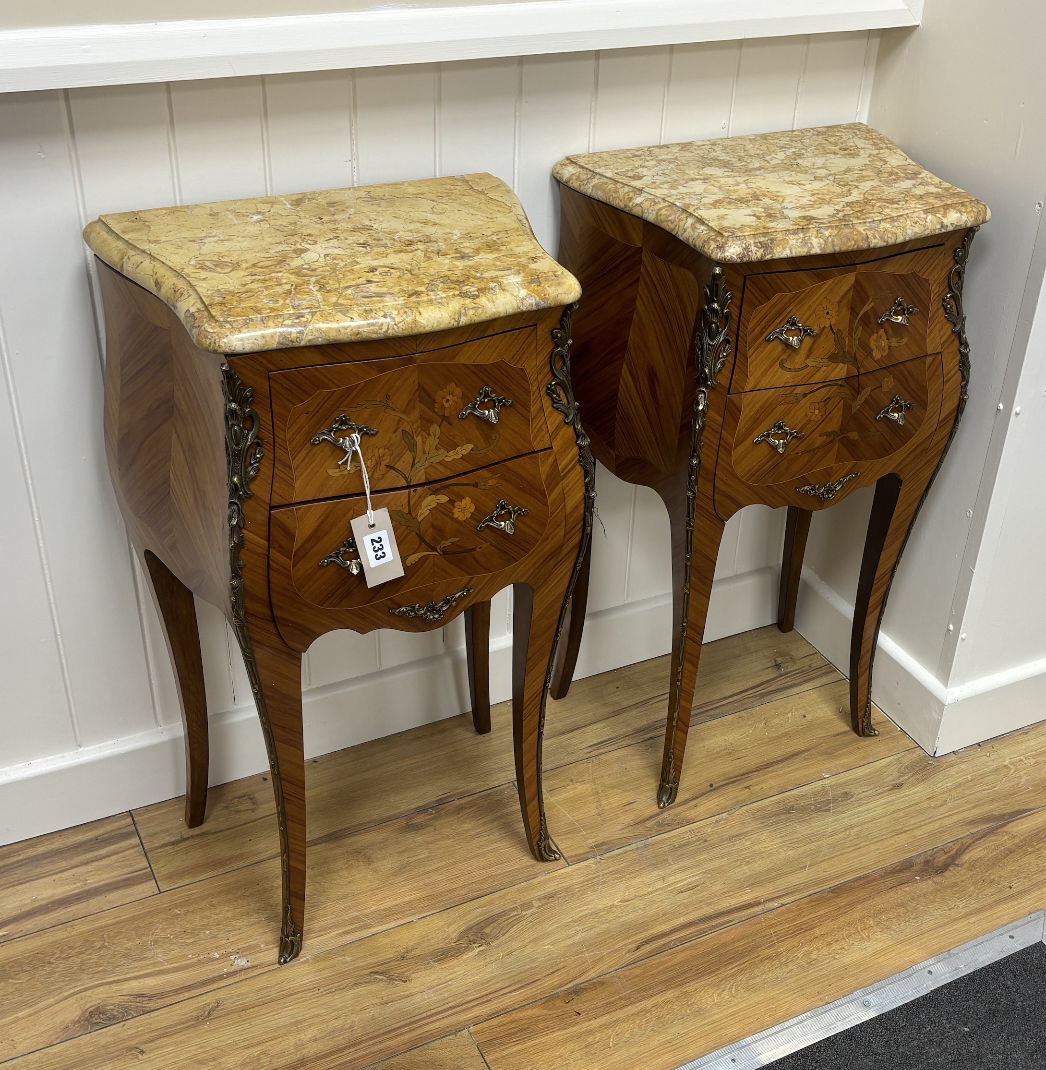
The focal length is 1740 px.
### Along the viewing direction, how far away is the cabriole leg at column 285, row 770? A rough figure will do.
190 centimeters

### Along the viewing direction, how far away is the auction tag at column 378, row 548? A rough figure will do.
175 centimeters

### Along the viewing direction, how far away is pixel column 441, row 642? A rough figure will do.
236 centimeters

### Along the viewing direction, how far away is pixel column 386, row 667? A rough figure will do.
233 centimeters

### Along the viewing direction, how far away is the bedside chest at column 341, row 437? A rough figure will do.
172 centimeters

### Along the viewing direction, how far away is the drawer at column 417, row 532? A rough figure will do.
177 centimeters

